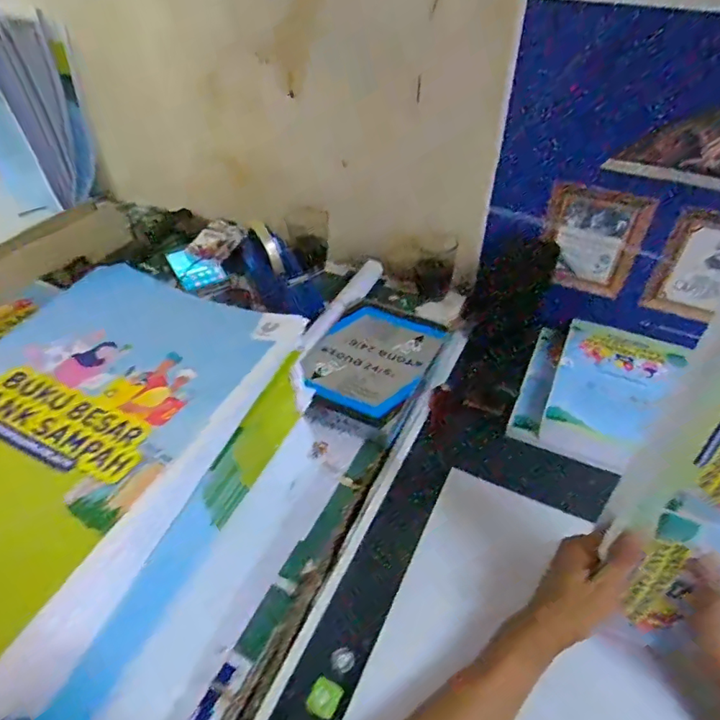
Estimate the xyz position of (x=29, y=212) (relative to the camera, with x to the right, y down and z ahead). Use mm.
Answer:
(-627, -280, 991)

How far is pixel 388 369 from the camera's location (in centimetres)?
63.1

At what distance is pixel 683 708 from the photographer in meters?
0.43

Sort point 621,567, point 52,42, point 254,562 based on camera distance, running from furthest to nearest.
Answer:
point 52,42
point 254,562
point 621,567

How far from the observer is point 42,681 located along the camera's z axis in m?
0.28

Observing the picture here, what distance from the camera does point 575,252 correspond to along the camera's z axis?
0.70 meters

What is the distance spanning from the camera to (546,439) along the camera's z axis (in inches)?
24.65

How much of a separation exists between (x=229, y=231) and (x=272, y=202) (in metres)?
0.09

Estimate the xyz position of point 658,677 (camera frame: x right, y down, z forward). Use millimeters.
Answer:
(259, 275, 437)

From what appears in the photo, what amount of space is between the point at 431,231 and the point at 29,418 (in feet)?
1.84

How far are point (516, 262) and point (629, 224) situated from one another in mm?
168

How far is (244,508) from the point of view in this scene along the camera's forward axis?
530mm

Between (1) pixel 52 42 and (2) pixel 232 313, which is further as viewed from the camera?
(1) pixel 52 42

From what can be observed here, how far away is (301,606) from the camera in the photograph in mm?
474

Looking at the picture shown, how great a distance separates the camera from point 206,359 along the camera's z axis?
43.1 cm

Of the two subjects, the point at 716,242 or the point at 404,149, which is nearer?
the point at 716,242

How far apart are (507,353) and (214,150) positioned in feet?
1.86

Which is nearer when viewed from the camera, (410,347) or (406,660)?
(406,660)

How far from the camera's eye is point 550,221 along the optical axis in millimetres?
677

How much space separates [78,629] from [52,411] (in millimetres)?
173

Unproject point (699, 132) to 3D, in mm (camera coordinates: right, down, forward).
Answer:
(362, -242, 537)

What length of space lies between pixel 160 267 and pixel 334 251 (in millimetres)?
290

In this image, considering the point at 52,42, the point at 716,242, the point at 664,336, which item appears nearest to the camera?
the point at 716,242
